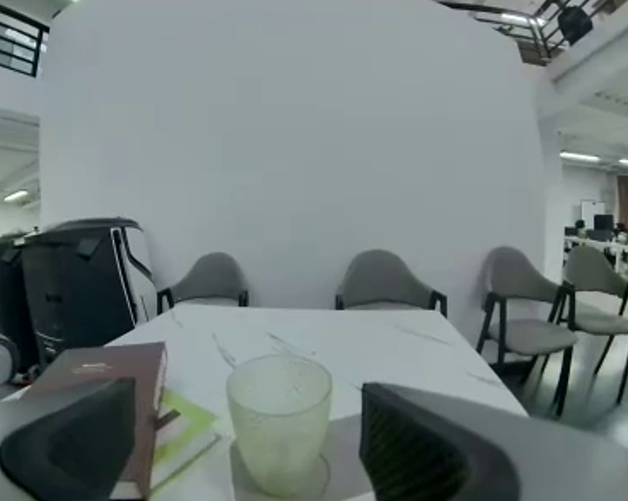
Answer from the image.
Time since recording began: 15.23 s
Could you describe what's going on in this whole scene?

A gripper with two dark-tipped fingers reaches over a white marble-patterned table that holds a pale translucent cup and some books. Grey chairs stand around the table in front of a large blank wall, with a bulky black and white object to the left. An open, office-like space shows at the edges.

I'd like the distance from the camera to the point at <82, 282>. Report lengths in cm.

89 cm

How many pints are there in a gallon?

Eight pints

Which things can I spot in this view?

Cup, books, table, grey chairs, gripper fingers, wall

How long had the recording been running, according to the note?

The recording had been running for 15.23 seconds.

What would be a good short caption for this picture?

Gripper reaching toward a cup on a table

